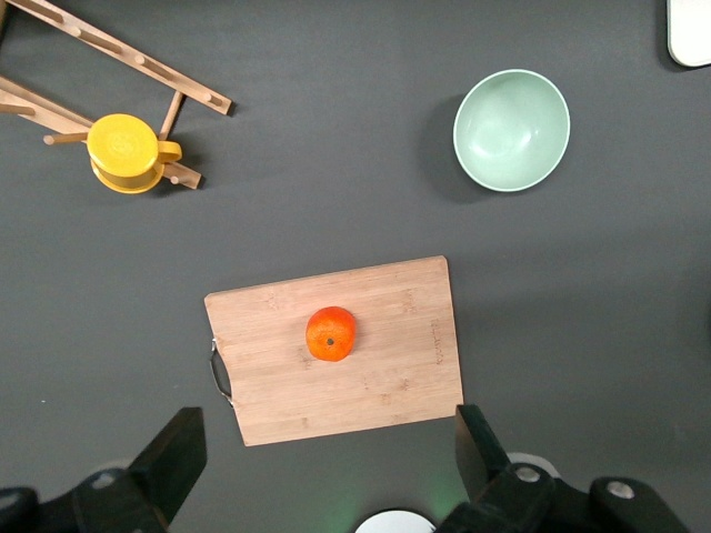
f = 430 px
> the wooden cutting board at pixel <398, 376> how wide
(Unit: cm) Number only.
32.5
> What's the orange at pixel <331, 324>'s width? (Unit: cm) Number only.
6.2
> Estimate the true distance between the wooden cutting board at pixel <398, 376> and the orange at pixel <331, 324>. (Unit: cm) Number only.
14.4
